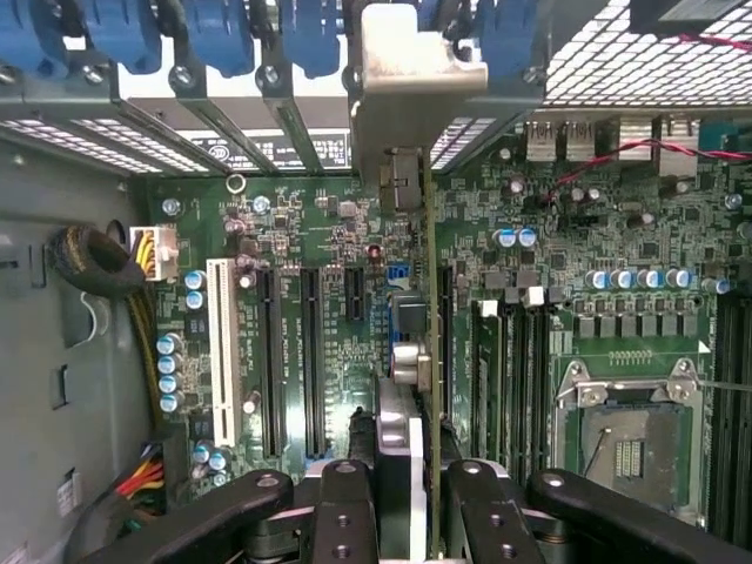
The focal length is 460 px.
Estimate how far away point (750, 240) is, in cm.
22.6
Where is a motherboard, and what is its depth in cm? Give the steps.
Position in the image: (581, 287)
Opposite edges: (158, 296), (715, 331)
Size in pixels = √((715 - 158)² + (331 - 296)²) = 558 px
Physical size ≈ 27.3 cm
Depth = focal length × physical size / size in pixels = 460 × 27.3 / 558 = 22.5 cm
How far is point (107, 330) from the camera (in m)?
0.190
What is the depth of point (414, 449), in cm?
11.1
